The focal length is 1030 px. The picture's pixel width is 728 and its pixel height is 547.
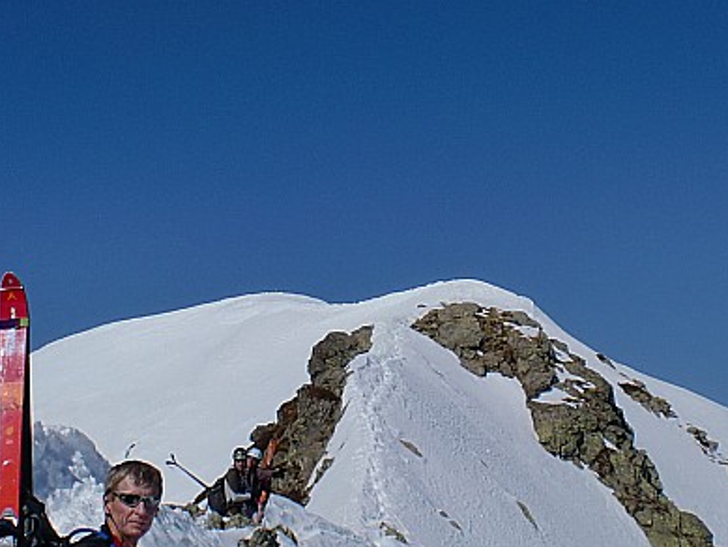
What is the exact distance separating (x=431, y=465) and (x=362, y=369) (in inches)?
237

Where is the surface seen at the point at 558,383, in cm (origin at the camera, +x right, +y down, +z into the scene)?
(752, 428, 3951)

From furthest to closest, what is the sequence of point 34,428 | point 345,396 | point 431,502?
point 345,396 → point 431,502 → point 34,428

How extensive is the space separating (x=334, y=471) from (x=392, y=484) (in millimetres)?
2641

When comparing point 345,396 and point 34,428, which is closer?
point 34,428

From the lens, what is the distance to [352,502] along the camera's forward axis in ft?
81.7

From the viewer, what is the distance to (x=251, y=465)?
19.6 metres

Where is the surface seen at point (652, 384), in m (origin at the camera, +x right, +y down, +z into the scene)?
(14.89, 5.82, 52.85)

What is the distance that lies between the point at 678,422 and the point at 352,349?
17555 millimetres

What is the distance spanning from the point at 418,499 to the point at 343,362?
11.7m

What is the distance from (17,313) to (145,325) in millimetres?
61823

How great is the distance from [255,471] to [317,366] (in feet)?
62.1

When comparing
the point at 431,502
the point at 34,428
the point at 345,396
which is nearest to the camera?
the point at 34,428

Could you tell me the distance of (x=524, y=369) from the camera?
4016 cm

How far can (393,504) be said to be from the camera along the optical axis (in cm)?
2466

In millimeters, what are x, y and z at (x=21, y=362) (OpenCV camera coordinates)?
(-2609, 688, 7803)

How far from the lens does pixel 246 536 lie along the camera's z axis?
16.4m

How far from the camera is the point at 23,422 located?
23.3ft

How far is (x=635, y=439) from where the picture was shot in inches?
1619

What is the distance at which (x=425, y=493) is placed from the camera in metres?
26.2

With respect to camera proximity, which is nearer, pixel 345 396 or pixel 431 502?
pixel 431 502

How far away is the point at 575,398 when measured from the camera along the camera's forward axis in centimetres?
3864
